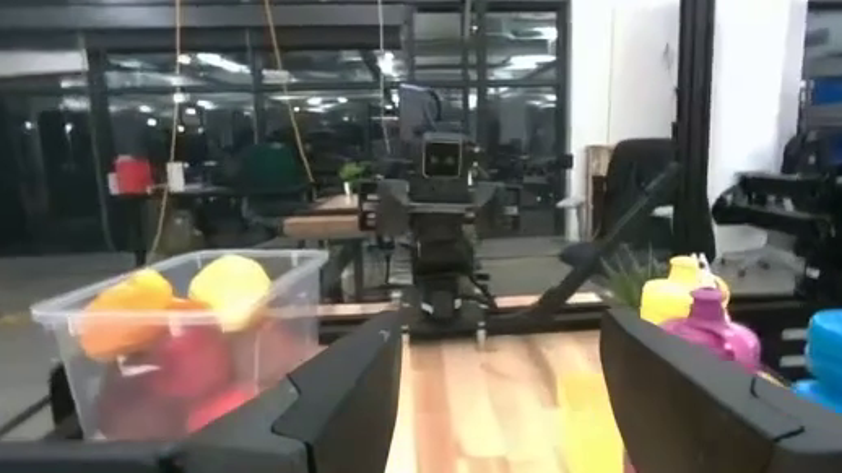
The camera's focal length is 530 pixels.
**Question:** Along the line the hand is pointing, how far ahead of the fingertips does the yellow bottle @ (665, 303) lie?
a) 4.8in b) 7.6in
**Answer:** b

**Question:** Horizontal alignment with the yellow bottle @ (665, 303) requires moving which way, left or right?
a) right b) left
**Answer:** a

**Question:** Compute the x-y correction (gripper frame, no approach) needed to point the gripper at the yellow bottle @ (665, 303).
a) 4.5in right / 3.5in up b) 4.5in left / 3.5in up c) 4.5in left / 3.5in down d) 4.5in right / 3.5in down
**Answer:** d

